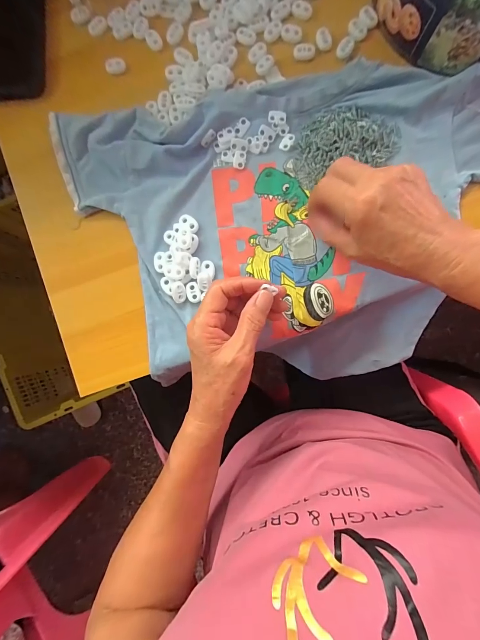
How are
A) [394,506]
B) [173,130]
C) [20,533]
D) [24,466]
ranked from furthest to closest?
[24,466] → [20,533] → [173,130] → [394,506]

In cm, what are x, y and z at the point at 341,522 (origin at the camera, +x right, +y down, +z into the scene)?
(7.5, 15.0, 22.5)

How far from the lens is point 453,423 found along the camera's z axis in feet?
1.240

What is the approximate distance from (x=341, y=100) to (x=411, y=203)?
0.163m

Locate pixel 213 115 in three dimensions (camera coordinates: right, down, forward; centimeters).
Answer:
(-2.7, -21.5, 31.8)

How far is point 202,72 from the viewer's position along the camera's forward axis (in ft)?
1.065

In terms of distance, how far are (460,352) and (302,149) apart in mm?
785

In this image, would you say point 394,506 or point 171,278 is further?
point 171,278

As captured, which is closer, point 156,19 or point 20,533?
point 156,19

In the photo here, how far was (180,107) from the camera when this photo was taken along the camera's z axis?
0.325 m

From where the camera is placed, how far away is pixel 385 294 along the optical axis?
31.3 centimetres

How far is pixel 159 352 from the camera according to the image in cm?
33.0

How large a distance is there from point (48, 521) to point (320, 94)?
895mm

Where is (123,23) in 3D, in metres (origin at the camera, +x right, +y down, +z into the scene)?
(-0.128, -0.327, 0.334)

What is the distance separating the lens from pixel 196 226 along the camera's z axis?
0.327 m

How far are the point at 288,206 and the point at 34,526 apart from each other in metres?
0.800

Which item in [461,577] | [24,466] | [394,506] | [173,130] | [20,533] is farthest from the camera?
[24,466]

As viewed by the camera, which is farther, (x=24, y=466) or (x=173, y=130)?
(x=24, y=466)

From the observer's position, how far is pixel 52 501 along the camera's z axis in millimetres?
703

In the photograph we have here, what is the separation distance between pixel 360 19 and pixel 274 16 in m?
0.090

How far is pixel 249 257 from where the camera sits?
0.328 metres

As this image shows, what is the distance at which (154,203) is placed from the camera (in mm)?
331

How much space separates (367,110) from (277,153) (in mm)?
101
